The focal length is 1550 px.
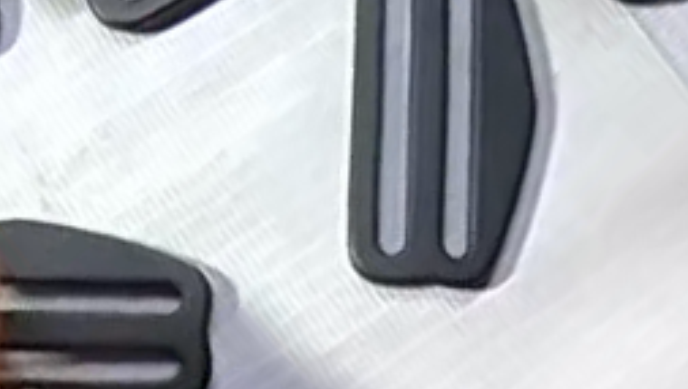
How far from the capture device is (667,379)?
242 millimetres

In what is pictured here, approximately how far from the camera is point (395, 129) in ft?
0.809

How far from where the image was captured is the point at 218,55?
0.249m

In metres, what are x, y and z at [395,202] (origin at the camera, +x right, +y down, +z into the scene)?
(0.008, 0.001, 0.243)

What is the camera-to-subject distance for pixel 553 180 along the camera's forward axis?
24.8 centimetres

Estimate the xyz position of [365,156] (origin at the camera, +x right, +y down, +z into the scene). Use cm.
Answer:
(0.3, -0.6, 24.5)

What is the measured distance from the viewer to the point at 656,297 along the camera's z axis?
0.245 m

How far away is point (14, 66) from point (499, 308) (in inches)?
3.39

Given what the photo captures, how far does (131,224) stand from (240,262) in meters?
0.018

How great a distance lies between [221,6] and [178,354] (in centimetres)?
5.7

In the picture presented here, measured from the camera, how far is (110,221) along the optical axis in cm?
24.1

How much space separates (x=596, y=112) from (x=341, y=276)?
0.163 ft

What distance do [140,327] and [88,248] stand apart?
15 millimetres

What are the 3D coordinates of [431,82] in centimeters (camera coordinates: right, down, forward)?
(1.4, -1.8, 24.9)

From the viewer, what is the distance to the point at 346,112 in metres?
0.247

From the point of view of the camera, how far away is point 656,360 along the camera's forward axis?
24.2 cm

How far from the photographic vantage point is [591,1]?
0.836 feet
